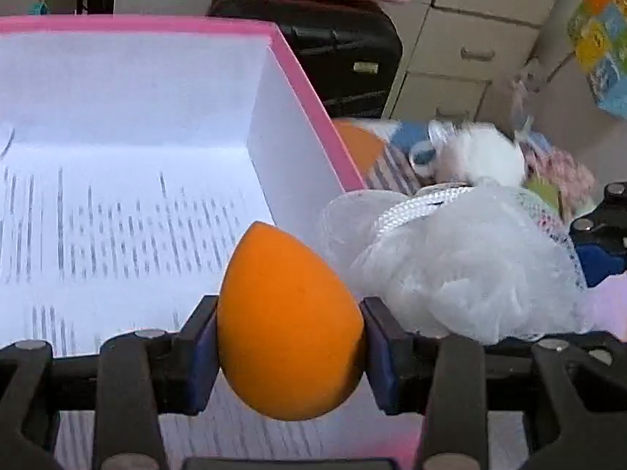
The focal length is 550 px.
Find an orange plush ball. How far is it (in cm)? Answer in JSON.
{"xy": [287, 319], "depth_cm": 12.0}
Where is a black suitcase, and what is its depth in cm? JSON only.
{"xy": [348, 47], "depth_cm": 94.8}
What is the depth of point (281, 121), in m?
0.355
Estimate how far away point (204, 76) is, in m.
0.376
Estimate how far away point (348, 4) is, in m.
1.006
